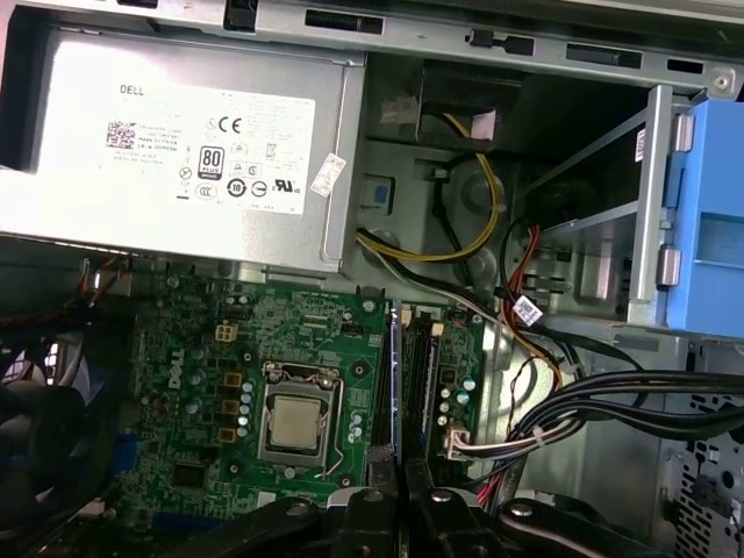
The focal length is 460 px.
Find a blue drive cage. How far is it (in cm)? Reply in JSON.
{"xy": [710, 221], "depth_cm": 16.0}
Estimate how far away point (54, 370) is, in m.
0.21
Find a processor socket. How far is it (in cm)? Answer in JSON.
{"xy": [298, 417], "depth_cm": 30.0}
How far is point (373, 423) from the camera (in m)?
0.30
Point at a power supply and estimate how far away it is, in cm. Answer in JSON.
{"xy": [174, 151], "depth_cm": 16.7}
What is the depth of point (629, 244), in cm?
24.9
